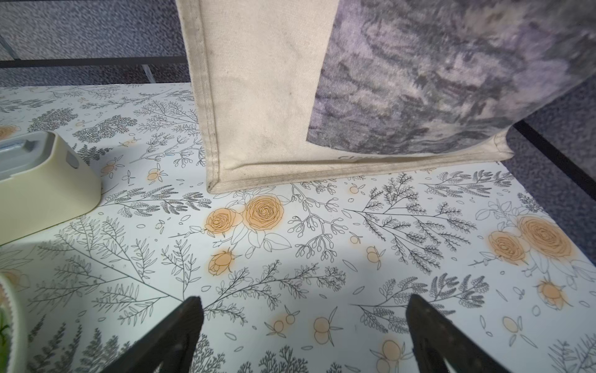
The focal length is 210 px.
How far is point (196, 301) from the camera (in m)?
0.091
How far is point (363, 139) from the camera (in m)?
0.180
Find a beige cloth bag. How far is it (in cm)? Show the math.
Pixel: (259, 45)
Edge pixels: (194, 96), (542, 56)
Size in the image = √((542 - 194)² + (96 - 56)²) = 350 px
True size ≈ 22.1 cm
Depth = focal length · true size / size in the image = 210 · 22.1 / 350 = 13.3 cm
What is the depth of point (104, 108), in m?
0.322
